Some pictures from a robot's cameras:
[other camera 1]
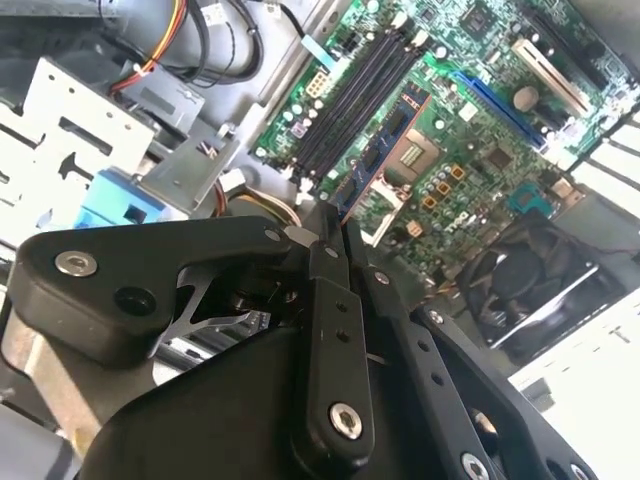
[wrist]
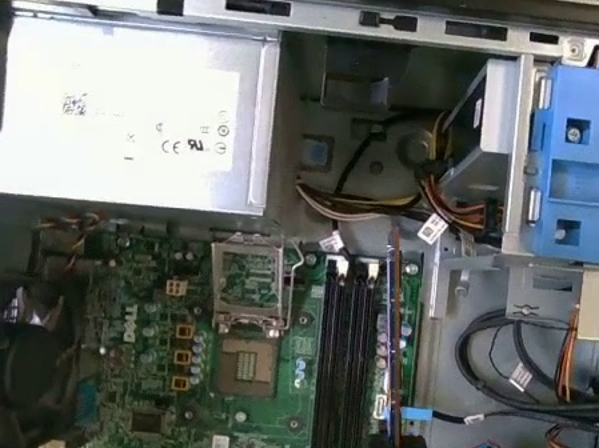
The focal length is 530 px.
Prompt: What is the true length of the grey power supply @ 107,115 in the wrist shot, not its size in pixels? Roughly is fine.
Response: 117 mm, roughly.

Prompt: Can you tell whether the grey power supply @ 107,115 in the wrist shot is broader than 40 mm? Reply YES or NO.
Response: YES

